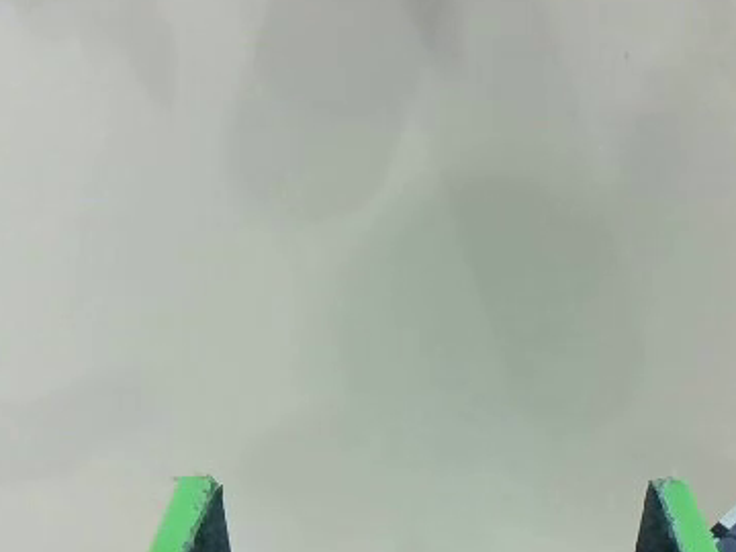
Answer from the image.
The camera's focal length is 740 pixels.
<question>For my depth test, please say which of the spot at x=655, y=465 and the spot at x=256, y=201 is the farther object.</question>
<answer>spot at x=655, y=465</answer>
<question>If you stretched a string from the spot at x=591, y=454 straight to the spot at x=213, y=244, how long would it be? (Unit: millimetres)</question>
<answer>171</answer>
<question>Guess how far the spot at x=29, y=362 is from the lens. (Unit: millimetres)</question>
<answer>258</answer>
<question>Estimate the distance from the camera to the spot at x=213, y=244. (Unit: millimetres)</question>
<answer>251</answer>
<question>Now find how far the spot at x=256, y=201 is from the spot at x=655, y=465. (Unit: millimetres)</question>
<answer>196</answer>
